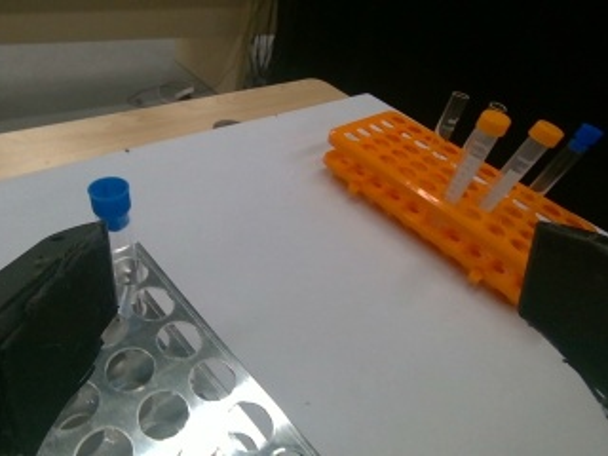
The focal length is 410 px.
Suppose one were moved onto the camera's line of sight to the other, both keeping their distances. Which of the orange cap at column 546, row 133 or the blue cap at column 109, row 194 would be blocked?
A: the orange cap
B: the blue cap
A: the orange cap
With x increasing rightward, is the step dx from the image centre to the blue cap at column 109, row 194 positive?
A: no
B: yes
A: no
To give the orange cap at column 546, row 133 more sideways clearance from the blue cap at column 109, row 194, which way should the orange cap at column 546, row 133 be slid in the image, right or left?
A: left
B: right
B: right
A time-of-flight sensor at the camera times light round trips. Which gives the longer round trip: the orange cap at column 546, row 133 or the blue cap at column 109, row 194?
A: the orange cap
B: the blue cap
A: the orange cap
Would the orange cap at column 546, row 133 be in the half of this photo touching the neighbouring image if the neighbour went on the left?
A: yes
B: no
B: no
